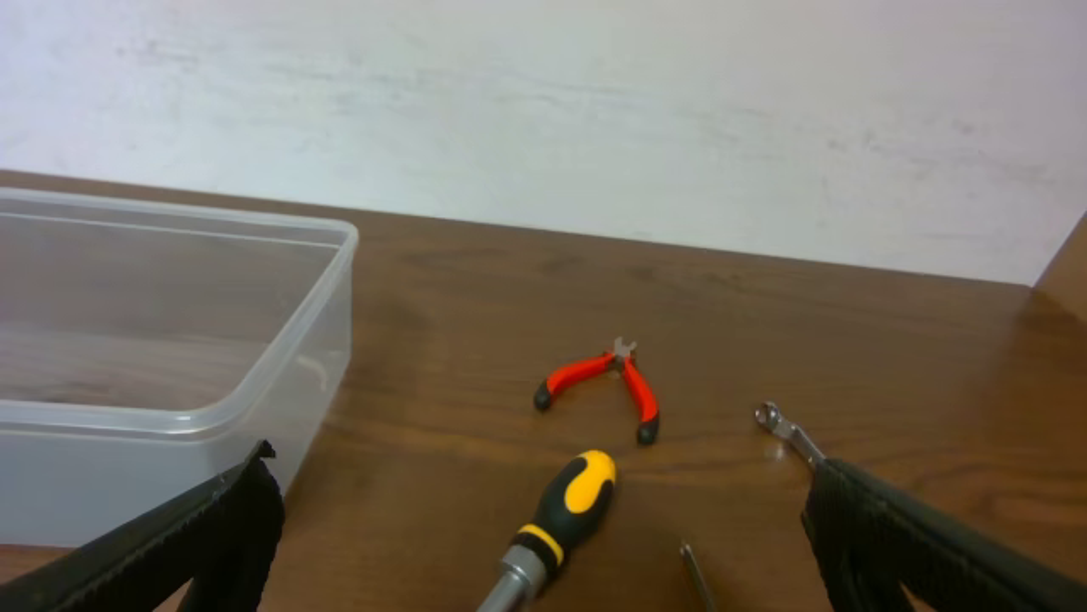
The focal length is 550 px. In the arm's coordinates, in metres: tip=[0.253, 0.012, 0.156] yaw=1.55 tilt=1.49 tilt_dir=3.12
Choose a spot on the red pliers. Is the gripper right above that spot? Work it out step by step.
Red pliers: pixel (617, 359)
Going straight down, the gripper lands: below the picture
Gap right in the picture ≈ 0.068 m
Gap up in the picture ≈ 0.276 m
Picture right, in the arm's axes = (cos(yaw), sin(yaw)) = (cos(1.55), sin(1.55)) = (0.021, 1.000)
Picture up, in the arm's axes = (-sin(yaw), cos(yaw)) = (-1.000, 0.021)
Move = gap right × picture right + gap up × picture up = 0.068 × (0.021, 1.000) + 0.276 × (-1.000, 0.021) = (-0.275, 0.074) m
Goal = tip + move = (0.253, 0.012) + (-0.275, 0.074) = (-0.022, 0.086) m
Length of the move = √((-0.275)² + 0.074²) = 0.285 m
Lined up (within 0.02 m)? 0.285 ≥ 0.02, so no
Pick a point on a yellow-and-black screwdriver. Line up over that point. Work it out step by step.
Yellow-and-black screwdriver: pixel (574, 500)
Going straight down, the gripper lands: below the picture
Gap right in the picture ≈ 0.026 m
Gap up in the picture ≈ 0.125 m
Picture right, in the arm's axes = (cos(yaw), sin(yaw)) = (cos(1.55), sin(1.55)) = (0.021, 1.000)
Picture up, in the arm's axes = (-sin(yaw), cos(yaw)) = (-1.000, 0.021)
Move = gap right × picture right + gap up × picture up = 0.026 × (0.021, 1.000) + 0.125 × (-1.000, 0.021) = (-0.124, 0.029) m
Goal = tip + move = (0.253, 0.012) + (-0.124, 0.029) = (0.129, 0.041) m
Length of the move = √((-0.124)² + 0.029²) = 0.127 m
Lined up before the move (within 0.02 m)? 0.127 ≥ 0.02, so no
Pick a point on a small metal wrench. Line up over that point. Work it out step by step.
Small metal wrench: pixel (771, 419)
Going straight down, the gripper lands: below the picture
Gap right in the picture ≈ 0.168 m
Gap up in the picture ≈ 0.225 m
Picture right, in the arm's axes = (cos(yaw), sin(yaw)) = (cos(1.55), sin(1.55)) = (0.021, 1.000)
Picture up, in the arm's axes = (-sin(yaw), cos(yaw)) = (-1.000, 0.021)
Move = gap right × picture right + gap up × picture up = 0.168 × (0.021, 1.000) + 0.225 × (-1.000, 0.021) = (-0.221, 0.173) m
Goal = tip + move = (0.253, 0.012) + (-0.221, 0.173) = (0.032, 0.185) m
Length of the move = √((-0.221)² + 0.173²) = 0.281 m
Lined up before the move (within 0.02 m)? 0.281 ≥ 0.02, so no
